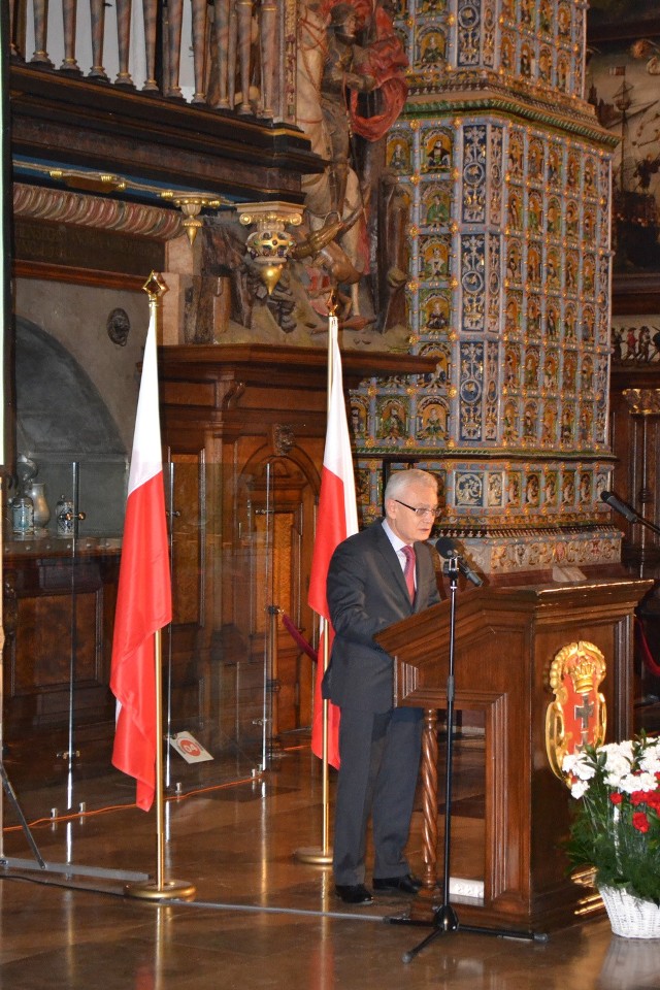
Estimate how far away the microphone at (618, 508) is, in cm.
1128.8
